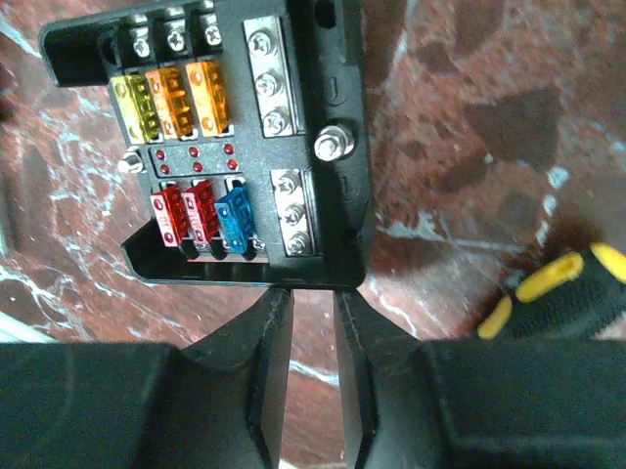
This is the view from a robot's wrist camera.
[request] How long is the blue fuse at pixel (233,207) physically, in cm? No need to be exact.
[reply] About 2 cm.
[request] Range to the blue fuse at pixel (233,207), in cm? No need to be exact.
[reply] About 12 cm.
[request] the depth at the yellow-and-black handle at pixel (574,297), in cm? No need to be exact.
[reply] About 11 cm.
